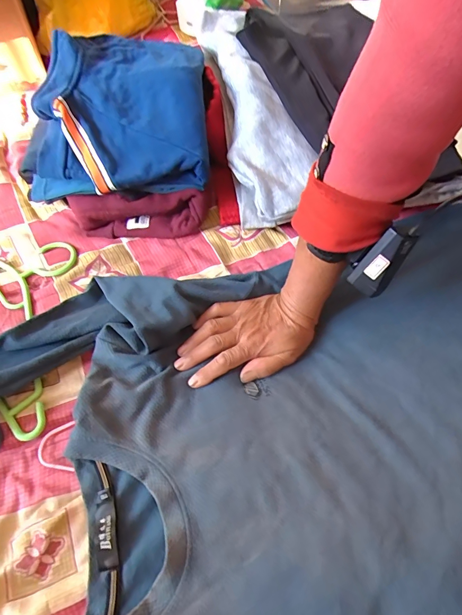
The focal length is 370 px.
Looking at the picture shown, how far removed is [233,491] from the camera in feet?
1.133

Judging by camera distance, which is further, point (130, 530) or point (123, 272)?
point (123, 272)

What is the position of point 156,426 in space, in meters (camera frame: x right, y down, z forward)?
(-0.076, 0.122, 0.379)

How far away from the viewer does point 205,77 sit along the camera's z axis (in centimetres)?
58.9

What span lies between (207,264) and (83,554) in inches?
13.39

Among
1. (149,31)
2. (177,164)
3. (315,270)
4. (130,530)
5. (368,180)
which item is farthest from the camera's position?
(149,31)

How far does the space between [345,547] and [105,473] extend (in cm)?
22.7

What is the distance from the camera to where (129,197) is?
1.665ft

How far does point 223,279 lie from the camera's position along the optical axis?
1.523ft

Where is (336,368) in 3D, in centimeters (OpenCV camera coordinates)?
(11.9, 6.8, 41.8)

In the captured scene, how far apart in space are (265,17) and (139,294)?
1.869 ft

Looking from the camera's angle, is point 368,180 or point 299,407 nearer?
point 368,180

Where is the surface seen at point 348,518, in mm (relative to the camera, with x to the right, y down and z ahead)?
(105, 190, 332)

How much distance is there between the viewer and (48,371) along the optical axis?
40.0 centimetres

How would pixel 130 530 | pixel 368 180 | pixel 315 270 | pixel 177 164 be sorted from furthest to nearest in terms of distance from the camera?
pixel 177 164
pixel 315 270
pixel 130 530
pixel 368 180

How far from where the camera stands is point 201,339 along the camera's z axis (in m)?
0.428

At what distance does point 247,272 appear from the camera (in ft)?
1.633

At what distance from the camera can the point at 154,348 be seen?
417mm

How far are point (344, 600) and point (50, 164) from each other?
1.865 feet

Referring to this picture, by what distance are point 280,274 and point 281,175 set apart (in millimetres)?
132

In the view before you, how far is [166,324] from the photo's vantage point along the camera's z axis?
41.3 centimetres

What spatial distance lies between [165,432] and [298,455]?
135 millimetres

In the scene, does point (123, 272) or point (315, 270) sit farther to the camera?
point (123, 272)
